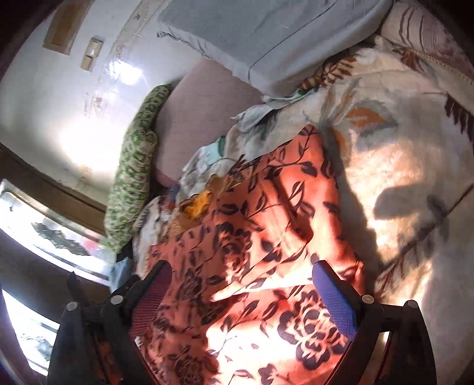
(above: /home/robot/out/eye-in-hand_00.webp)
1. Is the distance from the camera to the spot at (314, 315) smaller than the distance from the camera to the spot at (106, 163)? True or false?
true
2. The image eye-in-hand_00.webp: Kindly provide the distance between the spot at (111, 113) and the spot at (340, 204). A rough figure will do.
~99 centimeters
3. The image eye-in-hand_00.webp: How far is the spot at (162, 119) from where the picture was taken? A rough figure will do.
~47 centimeters
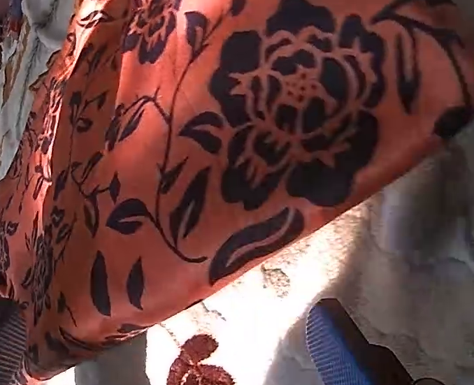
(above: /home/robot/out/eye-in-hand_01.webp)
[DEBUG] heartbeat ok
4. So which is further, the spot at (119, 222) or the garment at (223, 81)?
the spot at (119, 222)
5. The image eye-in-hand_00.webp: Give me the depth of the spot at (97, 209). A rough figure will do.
~108 centimeters
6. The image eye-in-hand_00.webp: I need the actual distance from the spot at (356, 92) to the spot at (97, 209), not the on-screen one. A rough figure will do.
~155 centimeters
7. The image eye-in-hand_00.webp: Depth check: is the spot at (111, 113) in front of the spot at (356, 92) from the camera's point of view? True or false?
false
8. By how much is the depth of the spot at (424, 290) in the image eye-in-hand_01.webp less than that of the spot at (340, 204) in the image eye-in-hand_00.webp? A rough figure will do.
3 centimeters
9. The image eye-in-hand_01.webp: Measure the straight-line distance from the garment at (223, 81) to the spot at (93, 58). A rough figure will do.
~16 centimeters
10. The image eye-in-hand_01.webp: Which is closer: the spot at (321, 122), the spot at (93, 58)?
the spot at (321, 122)
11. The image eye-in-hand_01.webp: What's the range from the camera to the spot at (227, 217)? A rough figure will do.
~15 centimeters
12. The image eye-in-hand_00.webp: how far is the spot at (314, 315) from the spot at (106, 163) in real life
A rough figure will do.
~126 centimeters
